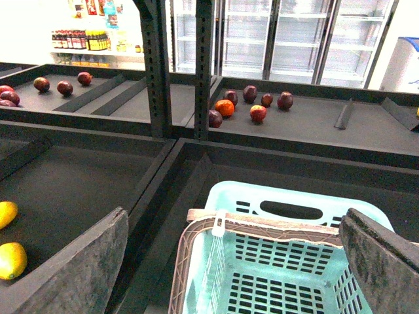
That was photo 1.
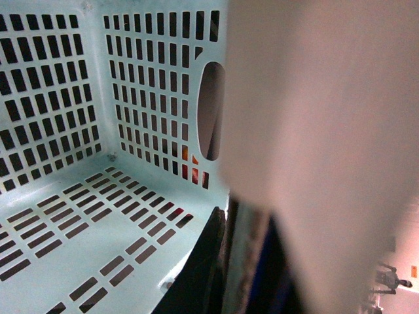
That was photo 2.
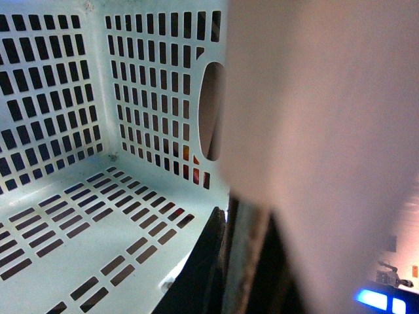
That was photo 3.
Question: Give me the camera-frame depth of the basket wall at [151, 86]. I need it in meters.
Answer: The camera is 0.289 metres from the basket wall at [151, 86].

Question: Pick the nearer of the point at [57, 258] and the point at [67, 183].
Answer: The point at [57, 258], by the look of it.

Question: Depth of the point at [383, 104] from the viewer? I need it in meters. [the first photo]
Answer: The depth is 1.414 metres.

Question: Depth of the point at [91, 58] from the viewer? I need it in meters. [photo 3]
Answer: I'd estimate 0.301 metres.

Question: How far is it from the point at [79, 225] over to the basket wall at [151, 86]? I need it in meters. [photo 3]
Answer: approx 0.172 metres

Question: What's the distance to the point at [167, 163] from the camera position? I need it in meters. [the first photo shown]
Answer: 0.766 metres, roughly.

